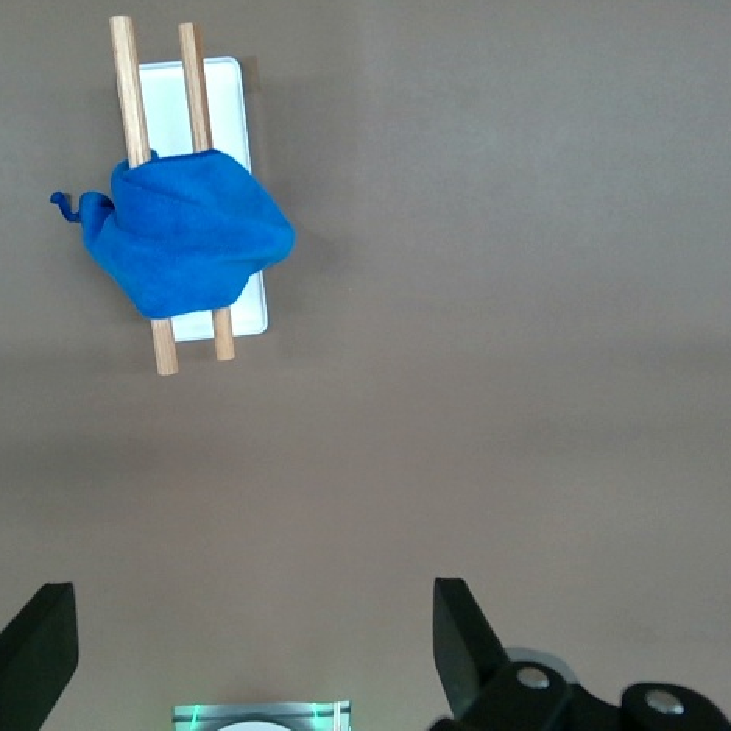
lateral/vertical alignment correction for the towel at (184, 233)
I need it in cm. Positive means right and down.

[-6.7, -12.9]

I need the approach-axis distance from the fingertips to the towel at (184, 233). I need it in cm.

26.2

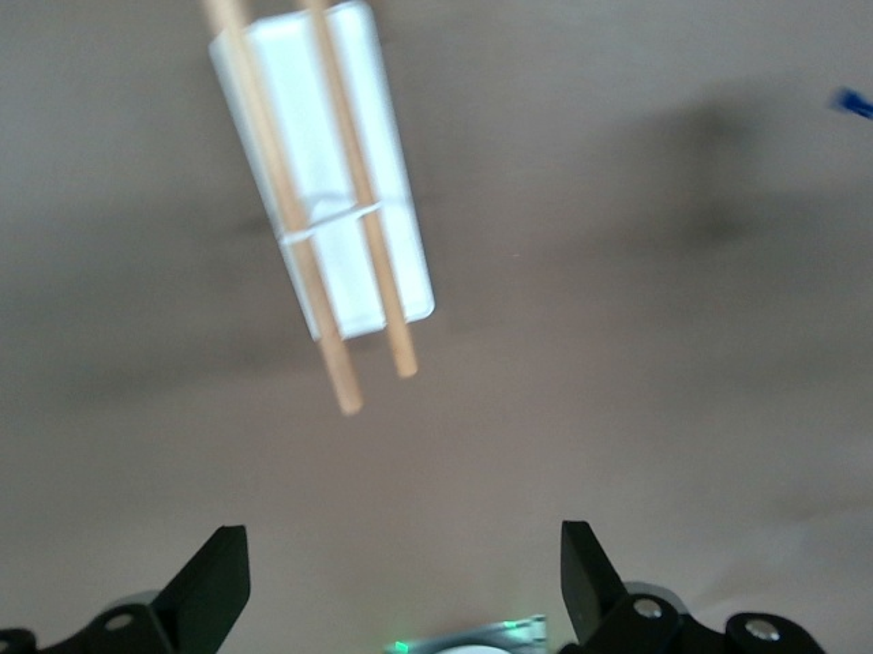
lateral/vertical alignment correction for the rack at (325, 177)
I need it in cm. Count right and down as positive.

[-7.8, -15.9]

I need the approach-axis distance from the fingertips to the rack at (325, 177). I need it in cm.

25.2

